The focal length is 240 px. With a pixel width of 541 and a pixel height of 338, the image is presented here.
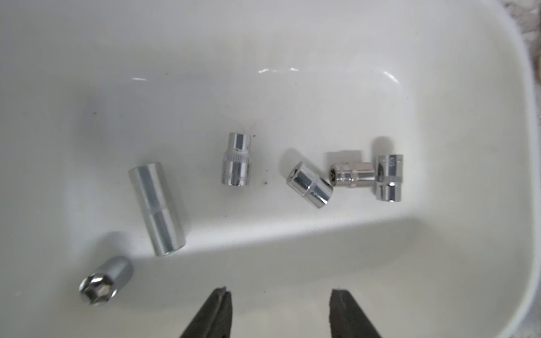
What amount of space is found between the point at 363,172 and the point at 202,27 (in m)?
0.117

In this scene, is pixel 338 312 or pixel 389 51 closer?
pixel 338 312

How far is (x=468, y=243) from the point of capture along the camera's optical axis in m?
0.135

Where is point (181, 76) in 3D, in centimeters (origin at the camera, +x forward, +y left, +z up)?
(14.2, 5.2, 5.1)

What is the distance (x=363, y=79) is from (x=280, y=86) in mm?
56

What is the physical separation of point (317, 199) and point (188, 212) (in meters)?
0.079

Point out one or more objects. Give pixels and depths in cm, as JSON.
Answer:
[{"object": "short socket", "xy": [236, 164], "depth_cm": 14.9}, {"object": "hex-mouthed socket", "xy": [105, 282], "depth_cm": 13.5}, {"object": "storage box", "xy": [510, 59], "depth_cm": 10.4}, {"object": "long socket", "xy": [156, 211], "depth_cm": 13.7}]

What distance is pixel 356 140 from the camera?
0.158m

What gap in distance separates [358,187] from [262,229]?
0.219 ft

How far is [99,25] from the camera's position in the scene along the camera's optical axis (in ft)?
0.348

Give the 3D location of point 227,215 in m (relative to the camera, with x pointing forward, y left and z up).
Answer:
(0.151, 0.027, -0.028)

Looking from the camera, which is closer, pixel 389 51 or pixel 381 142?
pixel 389 51

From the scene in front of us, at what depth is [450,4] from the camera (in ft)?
0.329

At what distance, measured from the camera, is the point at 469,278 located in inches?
5.02

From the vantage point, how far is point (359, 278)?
156 mm

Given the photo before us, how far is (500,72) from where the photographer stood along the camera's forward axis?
0.107 metres

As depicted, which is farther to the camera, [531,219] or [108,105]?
[108,105]

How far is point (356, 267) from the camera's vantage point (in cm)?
16.1
